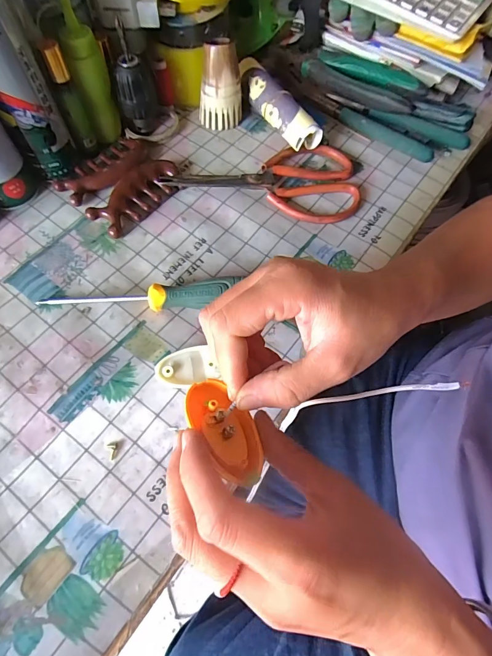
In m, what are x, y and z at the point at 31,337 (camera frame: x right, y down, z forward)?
(-0.178, 0.008, 0.290)

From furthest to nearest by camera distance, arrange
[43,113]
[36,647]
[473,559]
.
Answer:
[43,113] → [473,559] → [36,647]

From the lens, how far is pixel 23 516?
238mm

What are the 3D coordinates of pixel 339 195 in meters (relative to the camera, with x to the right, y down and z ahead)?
(0.100, -0.142, 0.374)

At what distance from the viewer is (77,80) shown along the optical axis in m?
0.326

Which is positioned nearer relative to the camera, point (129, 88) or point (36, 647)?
point (36, 647)

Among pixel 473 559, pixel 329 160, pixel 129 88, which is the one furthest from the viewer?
pixel 329 160

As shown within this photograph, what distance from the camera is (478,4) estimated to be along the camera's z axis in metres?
0.398

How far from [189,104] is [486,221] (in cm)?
35.8

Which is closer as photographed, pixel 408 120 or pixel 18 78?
pixel 18 78

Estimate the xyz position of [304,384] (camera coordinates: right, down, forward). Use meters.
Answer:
(0.029, 0.028, 0.174)

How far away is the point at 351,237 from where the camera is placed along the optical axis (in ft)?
1.153

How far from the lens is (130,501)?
0.244 meters

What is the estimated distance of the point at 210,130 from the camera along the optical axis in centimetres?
41.2

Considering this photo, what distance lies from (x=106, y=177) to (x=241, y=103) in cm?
17.5

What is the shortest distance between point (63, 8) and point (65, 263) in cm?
21.0

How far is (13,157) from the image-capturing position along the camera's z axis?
32.1 centimetres

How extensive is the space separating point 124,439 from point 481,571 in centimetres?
29.6

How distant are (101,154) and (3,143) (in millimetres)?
90

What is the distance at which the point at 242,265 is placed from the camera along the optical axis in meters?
0.334

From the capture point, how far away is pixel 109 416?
0.266 meters

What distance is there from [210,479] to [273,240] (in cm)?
25.0

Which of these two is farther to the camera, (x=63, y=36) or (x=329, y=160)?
(x=329, y=160)
